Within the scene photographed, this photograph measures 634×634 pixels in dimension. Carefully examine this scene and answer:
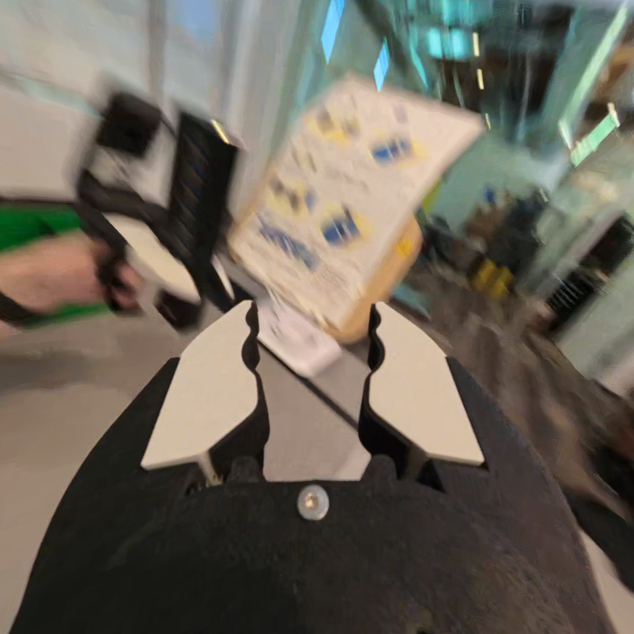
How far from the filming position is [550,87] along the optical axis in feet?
11.653

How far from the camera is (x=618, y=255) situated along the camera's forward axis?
376.4cm

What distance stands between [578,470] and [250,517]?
2.564 metres

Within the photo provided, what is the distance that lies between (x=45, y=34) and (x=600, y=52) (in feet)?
15.764

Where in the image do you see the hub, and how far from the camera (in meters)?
[202, 192], 0.186 meters

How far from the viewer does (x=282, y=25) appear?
8.391 ft

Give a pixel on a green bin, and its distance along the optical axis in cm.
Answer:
(31,223), 48.7 cm

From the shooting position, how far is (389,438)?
0.222 ft

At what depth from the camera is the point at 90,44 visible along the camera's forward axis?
1.990 metres

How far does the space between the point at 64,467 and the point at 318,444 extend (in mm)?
310

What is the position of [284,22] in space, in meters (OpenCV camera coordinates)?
(-0.314, -2.818, 2.543)

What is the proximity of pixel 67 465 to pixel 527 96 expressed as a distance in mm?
6133

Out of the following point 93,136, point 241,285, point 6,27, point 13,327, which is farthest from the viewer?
point 6,27

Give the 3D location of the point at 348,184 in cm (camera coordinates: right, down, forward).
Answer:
(5.4, -22.7, 45.7)

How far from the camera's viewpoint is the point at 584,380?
308.8cm

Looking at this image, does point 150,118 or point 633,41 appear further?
point 633,41

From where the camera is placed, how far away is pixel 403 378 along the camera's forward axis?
83 mm

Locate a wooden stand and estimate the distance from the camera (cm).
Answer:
(382, 280), 42.9 cm

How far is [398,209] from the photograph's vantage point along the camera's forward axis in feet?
1.377

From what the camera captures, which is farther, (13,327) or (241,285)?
(241,285)
